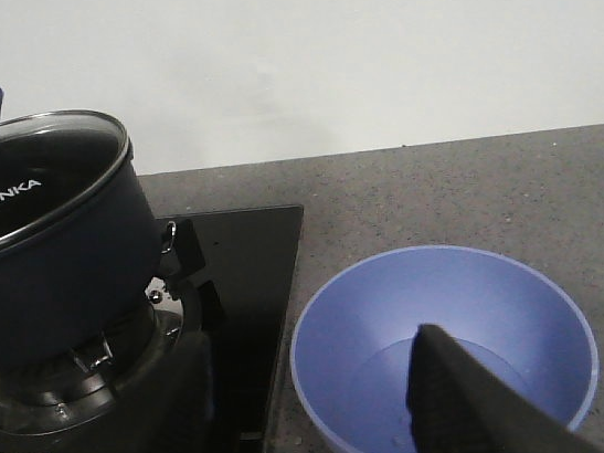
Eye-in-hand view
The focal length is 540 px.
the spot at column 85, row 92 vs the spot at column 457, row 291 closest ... the spot at column 457, row 291
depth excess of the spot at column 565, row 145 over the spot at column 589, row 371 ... 11.6 in
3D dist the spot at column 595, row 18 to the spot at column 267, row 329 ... 16.7 in
